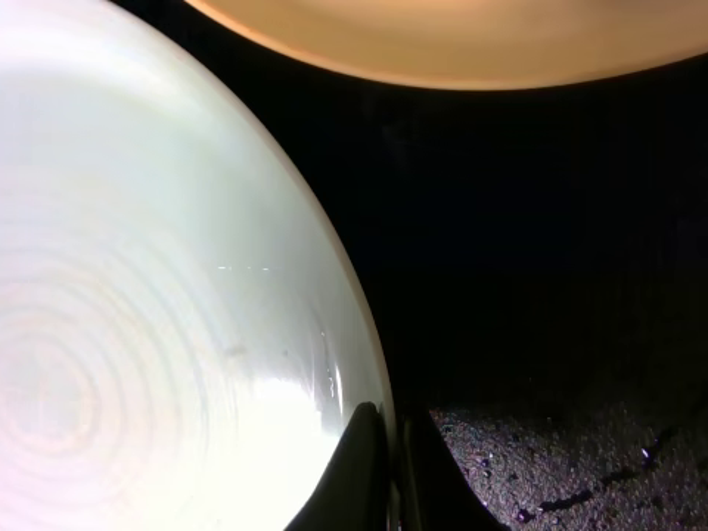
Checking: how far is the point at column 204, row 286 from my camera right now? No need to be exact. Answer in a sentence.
The z-distance from the camera to the point at column 204, row 286 is 10 cm.
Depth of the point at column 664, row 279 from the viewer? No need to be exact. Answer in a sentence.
Measured from the camera, the point at column 664, row 279 is 9 cm away.
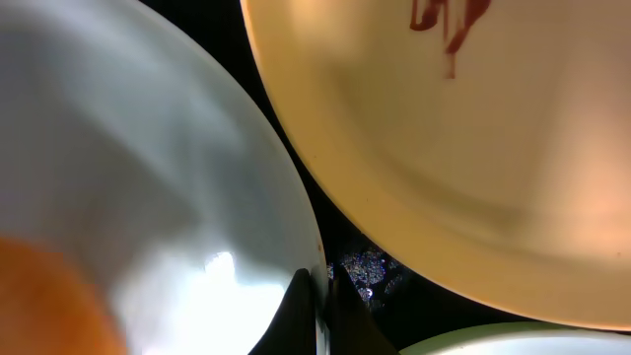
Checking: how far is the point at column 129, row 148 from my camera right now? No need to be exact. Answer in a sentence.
The z-distance from the camera to the point at column 129, row 148 is 9 cm.
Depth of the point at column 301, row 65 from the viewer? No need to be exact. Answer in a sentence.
Measured from the camera, the point at column 301, row 65 is 8 cm away.
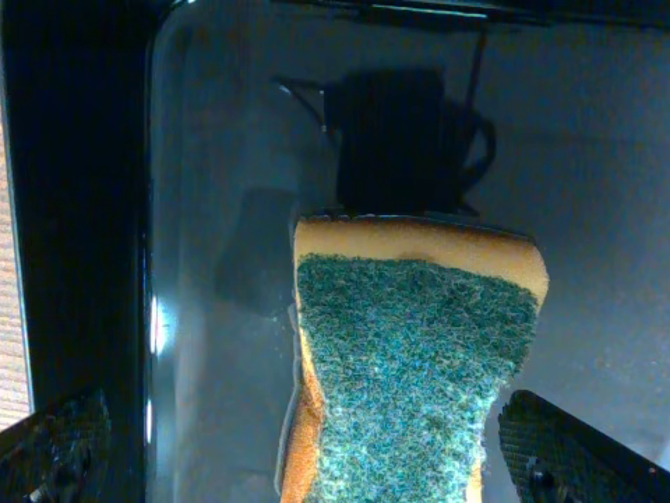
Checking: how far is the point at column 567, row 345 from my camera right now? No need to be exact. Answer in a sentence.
The z-distance from the camera to the point at column 567, row 345 is 13 cm.
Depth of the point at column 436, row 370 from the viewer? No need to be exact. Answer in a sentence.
Measured from the camera, the point at column 436, row 370 is 10 cm away.
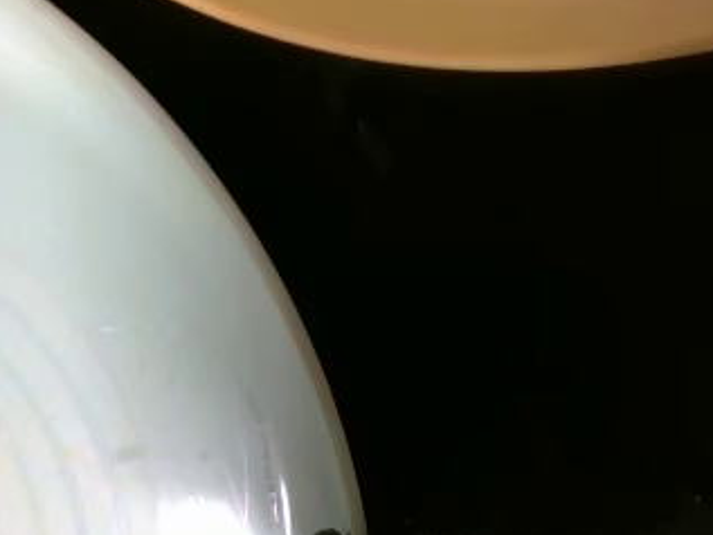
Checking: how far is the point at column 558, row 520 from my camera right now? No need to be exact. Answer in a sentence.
The z-distance from the camera to the point at column 558, row 520 is 10 cm.
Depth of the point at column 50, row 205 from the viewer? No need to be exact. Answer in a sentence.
Measured from the camera, the point at column 50, row 205 is 10 cm away.
